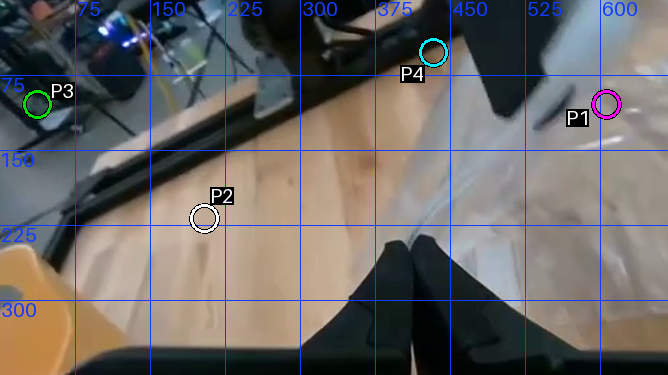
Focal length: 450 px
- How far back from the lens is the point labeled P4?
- 48.1 cm.
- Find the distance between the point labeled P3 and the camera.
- 387.3 cm.
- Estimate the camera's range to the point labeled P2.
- 47.3 cm.
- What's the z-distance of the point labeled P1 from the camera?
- 31.6 cm.
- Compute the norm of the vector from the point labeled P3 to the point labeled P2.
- 417.7 cm.
